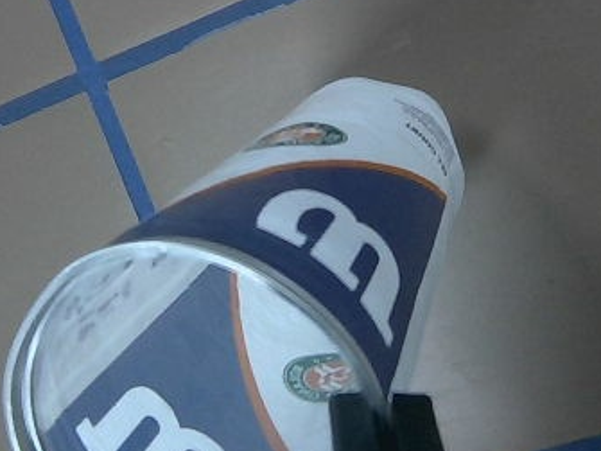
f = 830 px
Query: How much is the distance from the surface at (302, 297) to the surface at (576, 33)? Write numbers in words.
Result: two hundred thirty-two millimetres
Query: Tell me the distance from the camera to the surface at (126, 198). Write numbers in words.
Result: four hundred two millimetres
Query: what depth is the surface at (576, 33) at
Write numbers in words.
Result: three hundred thirty-five millimetres
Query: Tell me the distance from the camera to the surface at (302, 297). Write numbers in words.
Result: one hundred fifty-five millimetres
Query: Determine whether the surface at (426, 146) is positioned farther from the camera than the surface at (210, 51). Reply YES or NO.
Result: NO
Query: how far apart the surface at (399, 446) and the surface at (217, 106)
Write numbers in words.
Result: two hundred fifty-six millimetres
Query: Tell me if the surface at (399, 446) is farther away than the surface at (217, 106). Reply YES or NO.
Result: NO
